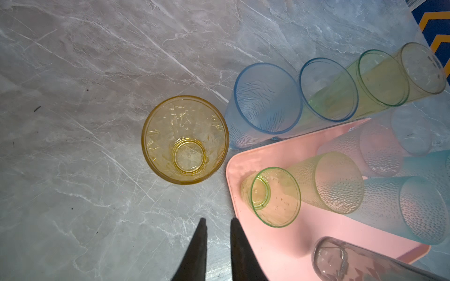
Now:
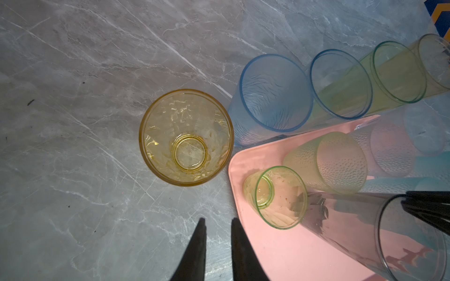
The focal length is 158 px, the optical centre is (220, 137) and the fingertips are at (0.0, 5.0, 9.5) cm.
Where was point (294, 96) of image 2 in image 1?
[285, 101]
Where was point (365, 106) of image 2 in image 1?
[352, 109]
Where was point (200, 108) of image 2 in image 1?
[198, 113]
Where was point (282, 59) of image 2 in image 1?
[274, 67]
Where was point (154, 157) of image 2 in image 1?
[155, 160]
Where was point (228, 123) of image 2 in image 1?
[224, 127]
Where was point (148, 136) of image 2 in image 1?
[151, 140]
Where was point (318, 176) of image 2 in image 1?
[311, 177]
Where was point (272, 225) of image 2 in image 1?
[268, 224]
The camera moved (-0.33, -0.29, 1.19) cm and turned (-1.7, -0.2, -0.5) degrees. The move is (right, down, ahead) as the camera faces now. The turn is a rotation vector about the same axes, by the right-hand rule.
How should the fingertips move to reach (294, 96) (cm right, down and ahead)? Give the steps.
Same point in image 1: (285, 101)
Lens distortion: small
With the camera's turn undone = (285, 101) rotated by (1.7, 0.2, 0.5) degrees = (286, 97)
Parallax in x = 286 - 294 = -8 px, too small to triangulate
Depth ≈ 19.1 cm
Right of the camera ≈ 8.9 cm
Down from the camera ≈ -4.7 cm
From the fingertips = (right, down, depth) - fingertips = (8.9, -4.7, 19.1) - (0.0, 5.0, 9.5) = (8.9, -9.7, 9.6) cm
Between the fingers? no
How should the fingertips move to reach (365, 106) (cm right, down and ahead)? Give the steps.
Same point in image 1: (352, 109)
Lens distortion: small
With the camera's turn undone = (352, 109) rotated by (1.7, 0.2, 0.5) degrees = (354, 105)
Parallax in x = 354 - 365 = -11 px
Pixels from centre = 354 - 220 = 134 px
Depth = (focal length * move right - pixels from centre * move ahead) / parallax = (158 * (-0.33) - 134 * 1.19) / (-11) = (-52.14 - 159.46) / (-11) = -211.6 / (-11) = 19.2 cm
Right of the camera ≈ 17.7 cm
Down from the camera ≈ -3.6 cm
From the fingertips = (right, down, depth) - fingertips = (17.7, -3.6, 19.2) - (0.0, 5.0, 9.5) = (17.7, -8.6, 9.7) cm
Between the fingers? no
